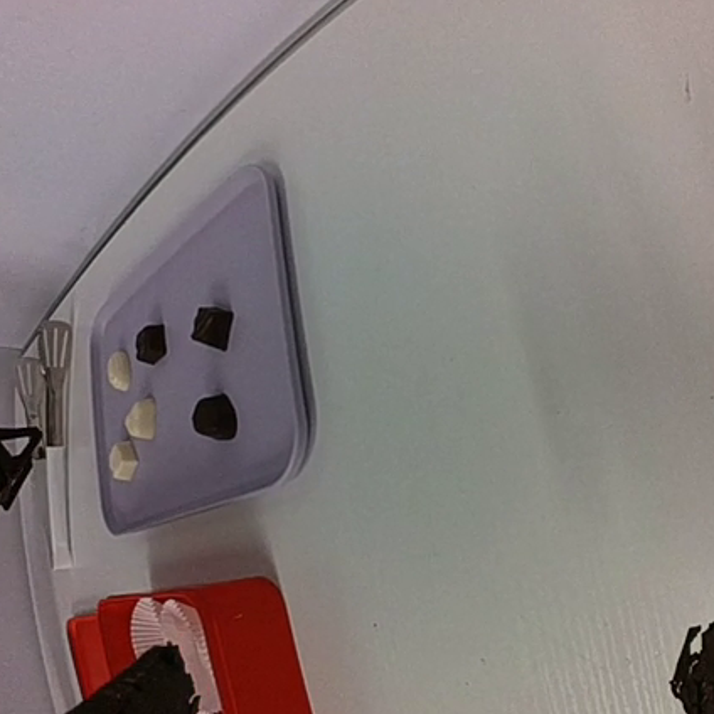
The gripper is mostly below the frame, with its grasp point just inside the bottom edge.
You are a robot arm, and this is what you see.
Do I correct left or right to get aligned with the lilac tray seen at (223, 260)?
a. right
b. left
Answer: b
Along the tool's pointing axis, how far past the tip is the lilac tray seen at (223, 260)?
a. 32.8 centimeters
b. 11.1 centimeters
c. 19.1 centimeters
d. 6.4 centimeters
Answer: a
